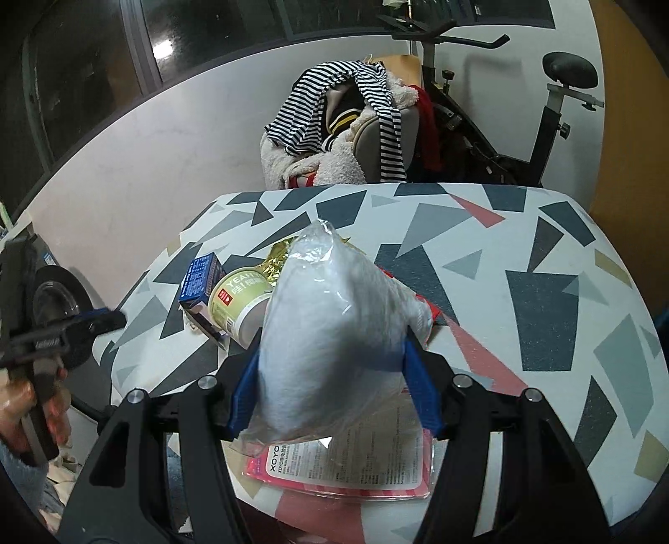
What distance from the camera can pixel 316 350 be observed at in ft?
0.263

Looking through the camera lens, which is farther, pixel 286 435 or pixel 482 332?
pixel 482 332

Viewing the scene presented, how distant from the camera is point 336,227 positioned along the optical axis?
0.442 meters

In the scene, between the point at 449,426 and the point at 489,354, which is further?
the point at 489,354

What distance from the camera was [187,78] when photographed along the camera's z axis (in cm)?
75.0

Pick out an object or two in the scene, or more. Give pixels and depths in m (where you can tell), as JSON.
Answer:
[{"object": "clothes-heaped chair", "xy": [346, 129], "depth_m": 0.666}, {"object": "exercise bike", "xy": [542, 148]}, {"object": "table", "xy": [543, 293], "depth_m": 0.233}]

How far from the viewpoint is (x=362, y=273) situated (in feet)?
0.308

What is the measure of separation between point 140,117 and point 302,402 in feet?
4.108

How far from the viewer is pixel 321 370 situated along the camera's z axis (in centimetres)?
8.1

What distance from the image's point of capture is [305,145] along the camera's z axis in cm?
85.5

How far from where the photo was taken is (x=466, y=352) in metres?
0.218

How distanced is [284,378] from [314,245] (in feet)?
0.159

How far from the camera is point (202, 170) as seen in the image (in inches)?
39.40

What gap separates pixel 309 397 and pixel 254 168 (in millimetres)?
1206

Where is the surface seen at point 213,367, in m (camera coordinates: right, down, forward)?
(-0.148, 0.121, 0.273)

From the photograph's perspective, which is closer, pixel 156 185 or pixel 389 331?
pixel 389 331

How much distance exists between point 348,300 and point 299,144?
2.985 ft

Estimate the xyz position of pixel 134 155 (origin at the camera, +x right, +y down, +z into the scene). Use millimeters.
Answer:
(-881, -497, 793)
